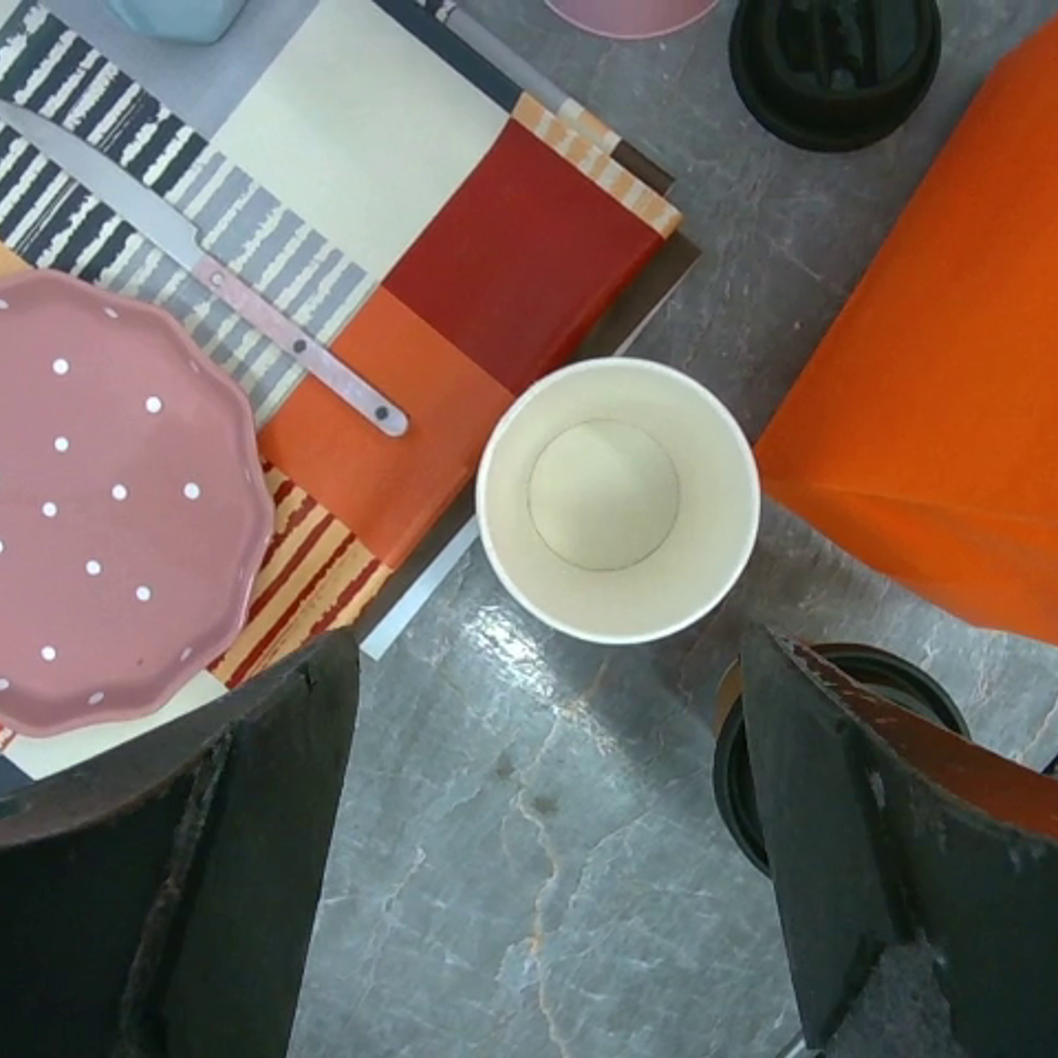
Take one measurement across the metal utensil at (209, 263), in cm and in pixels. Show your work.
Real size ≈ 22.1 cm
Opposite edges: (18, 105), (406, 426)
Size in the image = √((406 - 18)² + (426 - 105)²) = 504 px
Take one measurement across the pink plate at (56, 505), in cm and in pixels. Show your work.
Real size ≈ 19.5 cm
Opposite edges: (56, 274), (56, 730)
Size in the image = 730 - 274 = 456 px
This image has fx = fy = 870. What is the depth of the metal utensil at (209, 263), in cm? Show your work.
Depth = focal length · real size / size in the image = 870 · 22.1 / 504 = 38.1 cm
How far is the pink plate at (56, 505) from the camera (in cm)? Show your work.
Depth = focal length · real size / size in the image = 870 · 19.5 / 456 = 37.2 cm
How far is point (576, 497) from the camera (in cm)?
35.5
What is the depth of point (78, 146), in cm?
37.5
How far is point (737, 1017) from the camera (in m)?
0.398
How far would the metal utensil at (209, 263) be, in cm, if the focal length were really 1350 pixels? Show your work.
Depth = focal length · real size / size in the image = 1350 · 22.1 / 504 = 59.2 cm
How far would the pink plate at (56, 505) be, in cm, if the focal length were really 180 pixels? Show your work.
Depth = focal length · real size / size in the image = 180 · 19.5 / 456 = 7.7 cm
